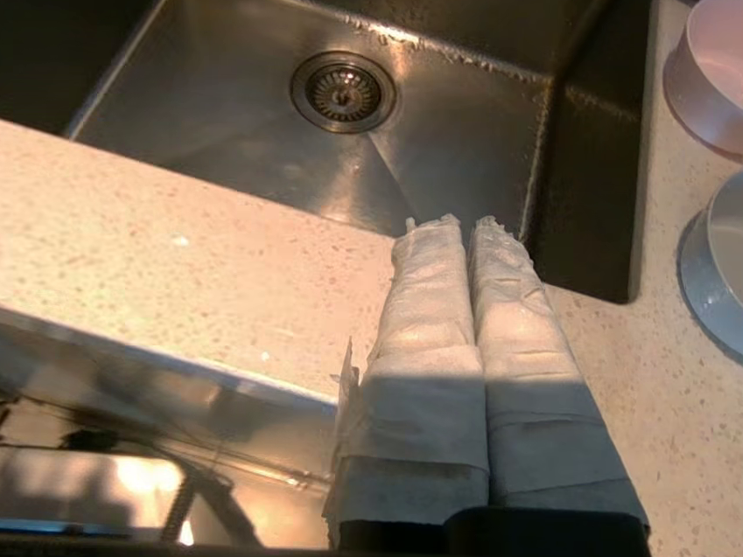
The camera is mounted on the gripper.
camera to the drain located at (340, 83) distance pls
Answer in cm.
64.1 cm
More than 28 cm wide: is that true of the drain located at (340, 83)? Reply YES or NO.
NO
